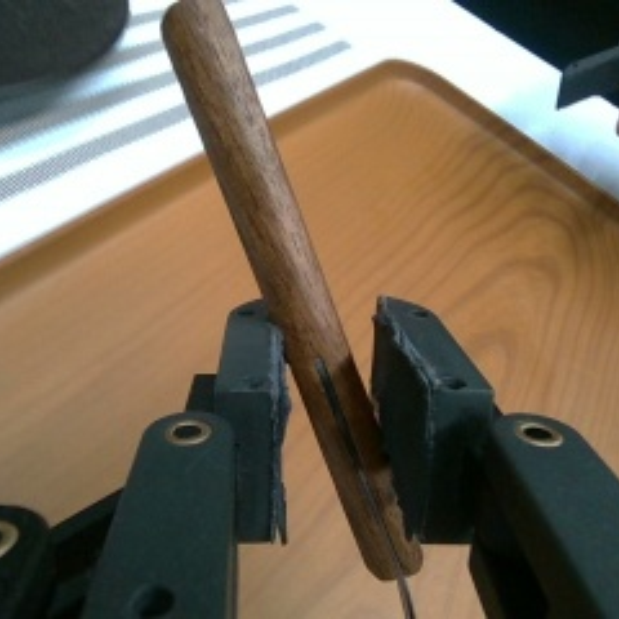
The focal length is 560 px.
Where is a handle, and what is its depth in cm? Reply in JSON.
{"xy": [274, 243], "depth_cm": 8.9}
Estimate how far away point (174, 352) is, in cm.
17.7
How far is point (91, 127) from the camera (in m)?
0.234
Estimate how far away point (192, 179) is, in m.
0.224
